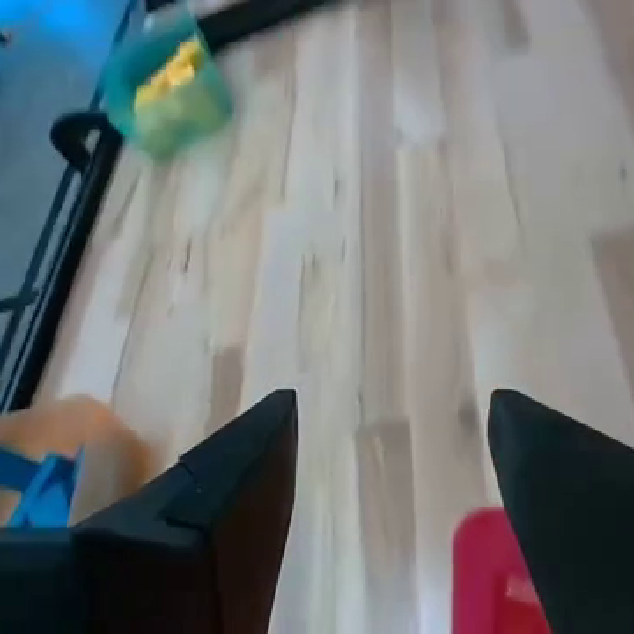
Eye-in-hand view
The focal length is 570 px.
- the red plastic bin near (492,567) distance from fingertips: 19.4 cm.
